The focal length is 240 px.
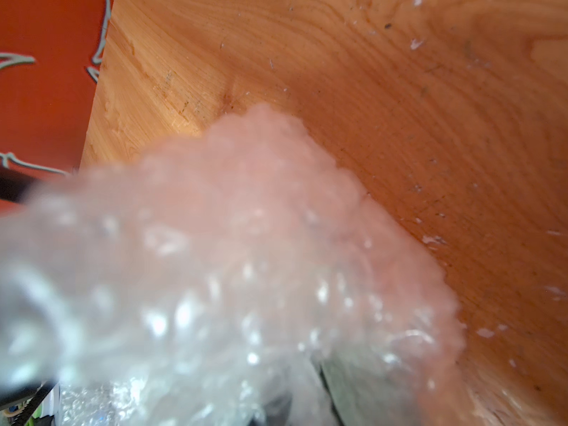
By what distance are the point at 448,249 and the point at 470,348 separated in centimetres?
3.6

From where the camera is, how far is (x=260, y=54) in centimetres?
16.4

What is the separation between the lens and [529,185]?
0.08 meters

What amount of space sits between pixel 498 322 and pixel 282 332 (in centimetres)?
8.4

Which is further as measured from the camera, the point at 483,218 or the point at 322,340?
the point at 483,218

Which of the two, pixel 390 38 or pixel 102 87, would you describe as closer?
pixel 390 38

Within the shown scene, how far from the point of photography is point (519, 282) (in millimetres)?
81

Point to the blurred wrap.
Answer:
(219,258)

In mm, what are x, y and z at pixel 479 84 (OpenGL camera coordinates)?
(76, 47, -89)

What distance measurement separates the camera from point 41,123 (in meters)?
0.41

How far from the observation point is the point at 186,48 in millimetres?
225

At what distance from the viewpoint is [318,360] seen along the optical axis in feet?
0.21

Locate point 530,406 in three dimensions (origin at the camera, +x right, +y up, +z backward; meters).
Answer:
(0.086, -0.063, -0.080)

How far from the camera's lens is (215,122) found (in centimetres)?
19.5

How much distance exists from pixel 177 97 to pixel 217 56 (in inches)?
2.62

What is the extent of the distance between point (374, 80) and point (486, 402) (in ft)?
0.44

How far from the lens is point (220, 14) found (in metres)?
0.19
